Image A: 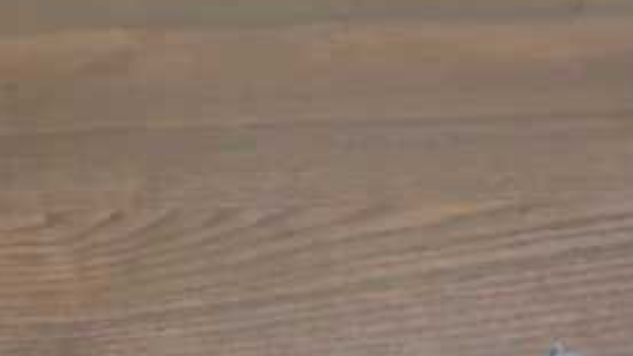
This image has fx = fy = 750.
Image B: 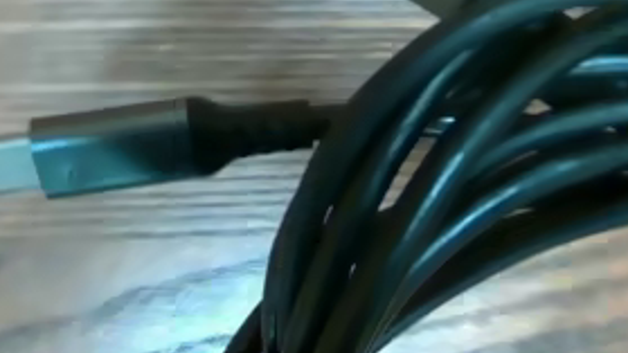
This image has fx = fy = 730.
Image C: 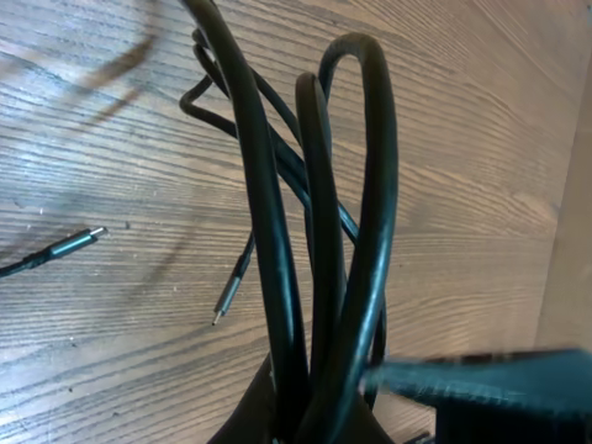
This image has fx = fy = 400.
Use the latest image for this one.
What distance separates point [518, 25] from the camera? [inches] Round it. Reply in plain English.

Its depth is about 22 inches.

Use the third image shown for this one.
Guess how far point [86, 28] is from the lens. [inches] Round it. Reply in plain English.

9 inches or so.

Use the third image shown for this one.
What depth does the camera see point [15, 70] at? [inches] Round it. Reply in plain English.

Close to 8 inches.

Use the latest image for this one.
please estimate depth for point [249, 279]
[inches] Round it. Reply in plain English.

Point [249, 279] sits about 13 inches away.

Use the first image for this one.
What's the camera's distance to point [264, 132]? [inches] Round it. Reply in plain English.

Its depth is about 18 inches.

